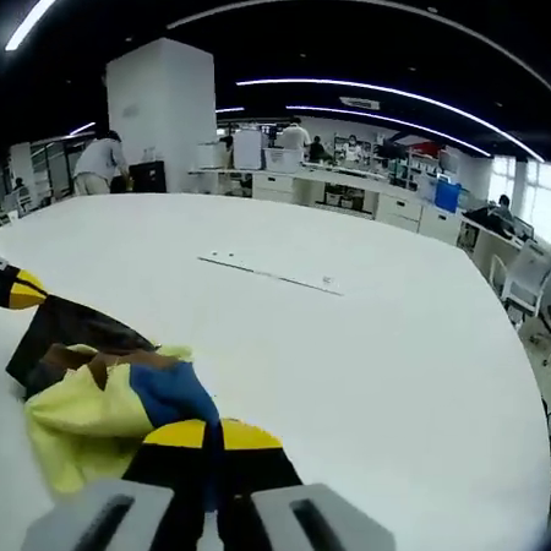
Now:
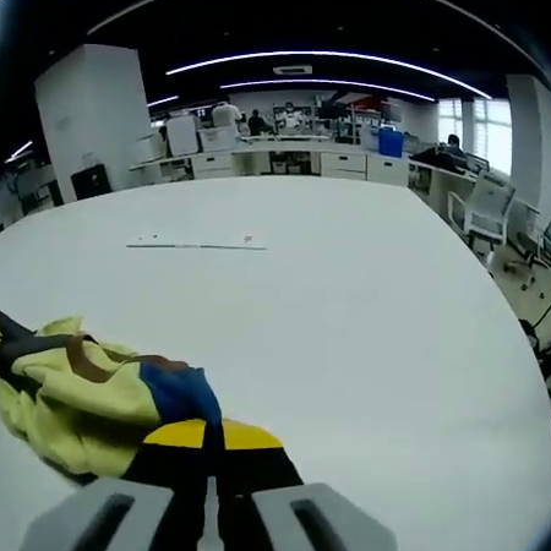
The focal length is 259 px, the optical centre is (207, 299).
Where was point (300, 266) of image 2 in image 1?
[372, 320]
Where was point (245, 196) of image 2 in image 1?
[314, 230]
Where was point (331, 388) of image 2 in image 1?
[393, 449]
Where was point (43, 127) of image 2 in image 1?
[109, 112]
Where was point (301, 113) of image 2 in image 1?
[361, 147]
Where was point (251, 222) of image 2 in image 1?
[324, 261]
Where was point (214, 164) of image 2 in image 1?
[274, 185]
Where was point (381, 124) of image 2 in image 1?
[437, 172]
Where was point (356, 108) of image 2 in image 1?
[414, 151]
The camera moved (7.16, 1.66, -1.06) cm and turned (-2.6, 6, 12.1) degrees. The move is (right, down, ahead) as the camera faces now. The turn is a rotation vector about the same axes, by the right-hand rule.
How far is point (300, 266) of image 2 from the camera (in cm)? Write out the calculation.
Match in image 1: (372, 320)
Lens distortion: too large to triangulate
Depth by eye ≈ 35.9 cm
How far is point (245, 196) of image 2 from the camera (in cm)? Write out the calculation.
Match in image 1: (314, 230)
Lens distortion: too large to triangulate
Depth by eye ≈ 69.1 cm
